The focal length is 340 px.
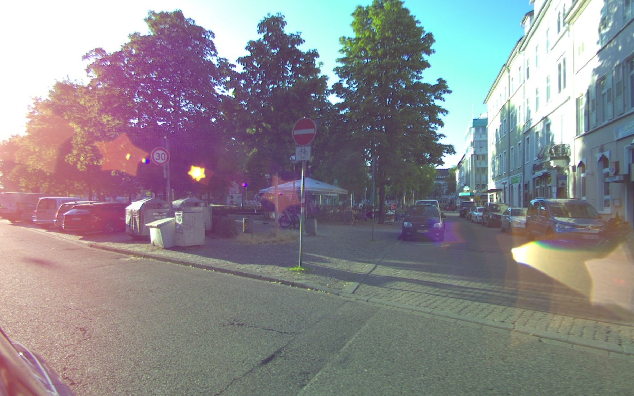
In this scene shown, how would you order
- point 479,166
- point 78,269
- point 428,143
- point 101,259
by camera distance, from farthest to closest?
point 479,166, point 428,143, point 101,259, point 78,269

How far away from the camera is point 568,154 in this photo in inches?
897

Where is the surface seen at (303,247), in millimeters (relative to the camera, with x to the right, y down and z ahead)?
(-437, 1492, 10702)

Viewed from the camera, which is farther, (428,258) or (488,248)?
(488,248)

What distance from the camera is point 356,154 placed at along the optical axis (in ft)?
65.1

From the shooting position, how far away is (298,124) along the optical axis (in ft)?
24.7

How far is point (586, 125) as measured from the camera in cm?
2006

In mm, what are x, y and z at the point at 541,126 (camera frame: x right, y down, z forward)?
(18484, -5734, 28442)

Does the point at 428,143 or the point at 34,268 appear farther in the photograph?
the point at 428,143

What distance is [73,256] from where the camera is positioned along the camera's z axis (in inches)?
398

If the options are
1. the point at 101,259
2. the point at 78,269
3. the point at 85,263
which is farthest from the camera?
the point at 101,259

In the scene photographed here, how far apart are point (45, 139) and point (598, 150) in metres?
36.6

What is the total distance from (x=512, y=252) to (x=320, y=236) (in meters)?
6.79

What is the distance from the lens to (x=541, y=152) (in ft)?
93.5

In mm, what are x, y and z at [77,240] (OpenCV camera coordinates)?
(-10207, 1748, 14622)

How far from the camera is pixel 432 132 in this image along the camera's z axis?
22338 mm

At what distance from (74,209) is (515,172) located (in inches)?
1525

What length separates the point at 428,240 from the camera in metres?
14.3

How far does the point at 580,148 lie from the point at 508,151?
19.6m

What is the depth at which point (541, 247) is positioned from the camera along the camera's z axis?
11.9 meters

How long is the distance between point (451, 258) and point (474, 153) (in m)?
73.3

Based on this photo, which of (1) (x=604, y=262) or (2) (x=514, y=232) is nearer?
(1) (x=604, y=262)

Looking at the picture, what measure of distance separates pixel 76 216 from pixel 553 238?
64.0 ft
